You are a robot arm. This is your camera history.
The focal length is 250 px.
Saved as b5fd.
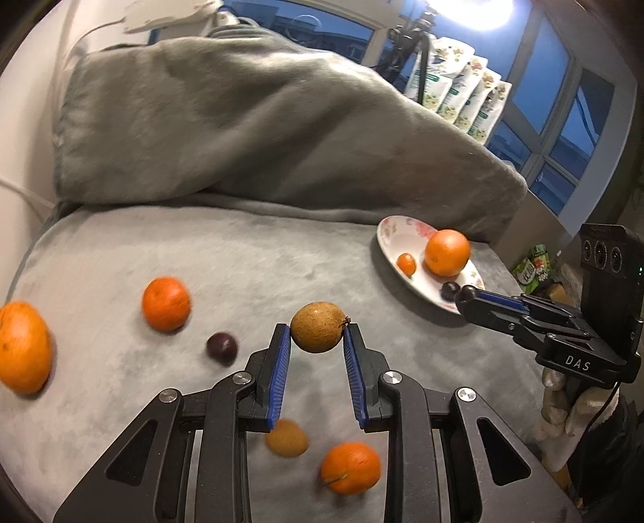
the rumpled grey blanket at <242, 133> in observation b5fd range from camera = 8.5 inches
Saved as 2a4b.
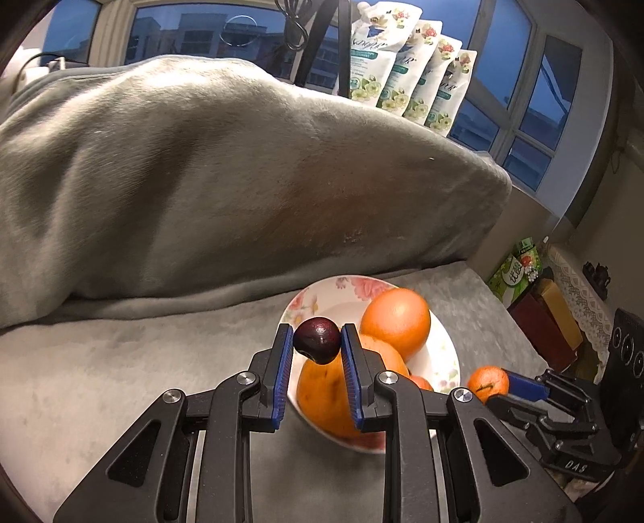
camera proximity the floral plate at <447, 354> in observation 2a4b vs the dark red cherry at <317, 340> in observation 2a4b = the dark red cherry
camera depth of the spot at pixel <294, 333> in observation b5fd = 4.8 inches
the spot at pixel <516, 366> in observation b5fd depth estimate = 9.2 inches
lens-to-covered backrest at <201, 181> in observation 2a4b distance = 5.9 inches
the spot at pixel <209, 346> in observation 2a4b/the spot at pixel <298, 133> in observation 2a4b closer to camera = the spot at pixel <298, 133> in observation 2a4b
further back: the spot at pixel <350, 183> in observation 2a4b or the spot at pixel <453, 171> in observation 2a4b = the spot at pixel <453, 171> in observation 2a4b
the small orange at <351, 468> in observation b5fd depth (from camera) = 4.2 inches
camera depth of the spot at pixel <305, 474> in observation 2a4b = 5.2 inches
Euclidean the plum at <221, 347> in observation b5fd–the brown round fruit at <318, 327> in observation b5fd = 3.2 inches
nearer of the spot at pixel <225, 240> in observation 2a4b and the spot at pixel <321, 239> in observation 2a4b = the spot at pixel <225, 240> in observation 2a4b
